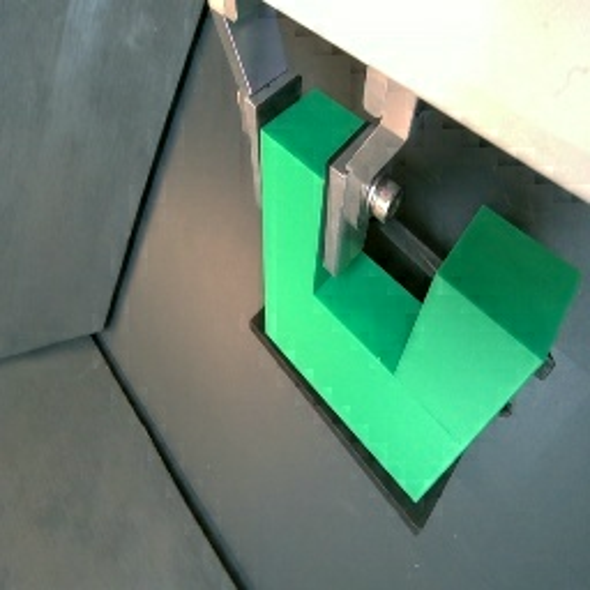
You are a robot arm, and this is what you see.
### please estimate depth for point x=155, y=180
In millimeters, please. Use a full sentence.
The distance between the lens and point x=155, y=180 is 302 millimeters.

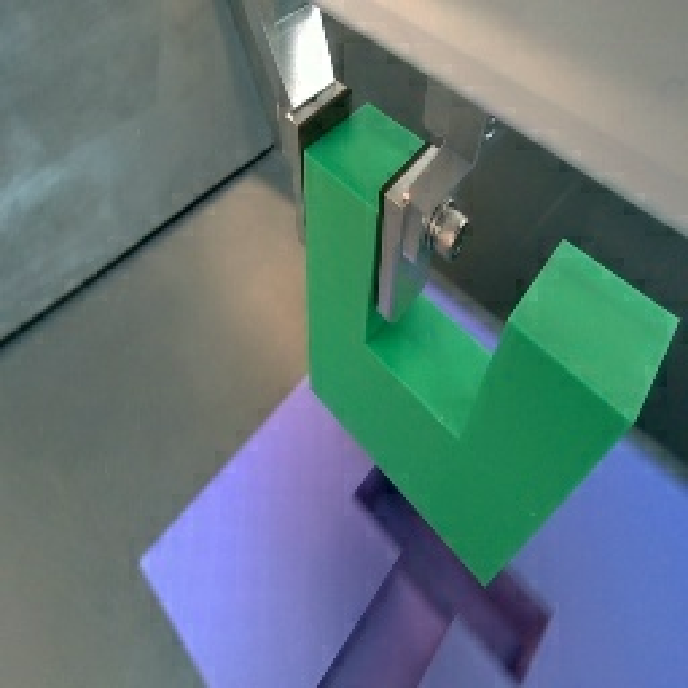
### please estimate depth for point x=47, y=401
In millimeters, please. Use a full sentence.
The distance between the lens and point x=47, y=401 is 328 millimeters.

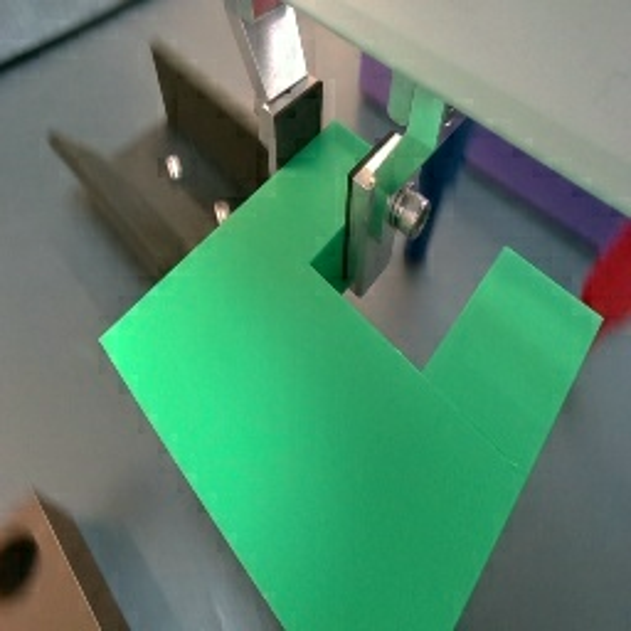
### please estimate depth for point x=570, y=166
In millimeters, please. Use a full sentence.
The distance between the lens and point x=570, y=166 is 62 millimeters.

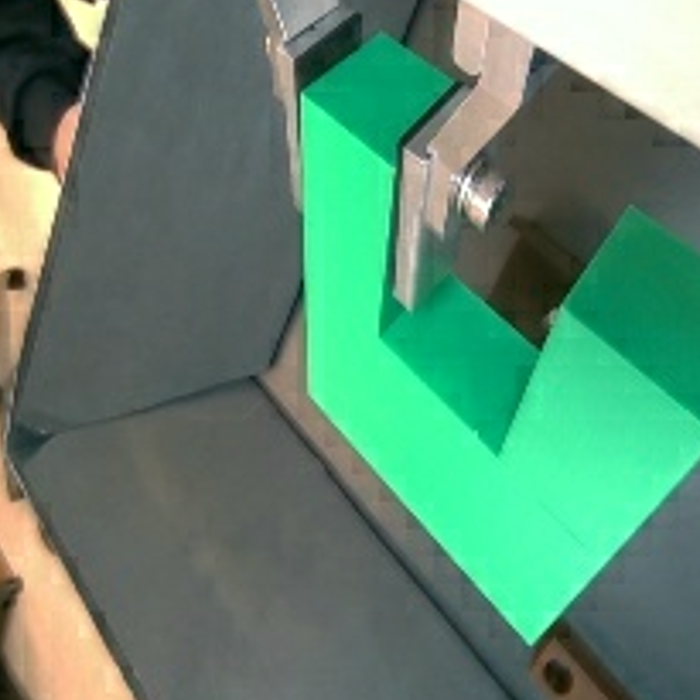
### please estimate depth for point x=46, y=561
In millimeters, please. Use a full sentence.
The distance between the lens and point x=46, y=561 is 2291 millimeters.

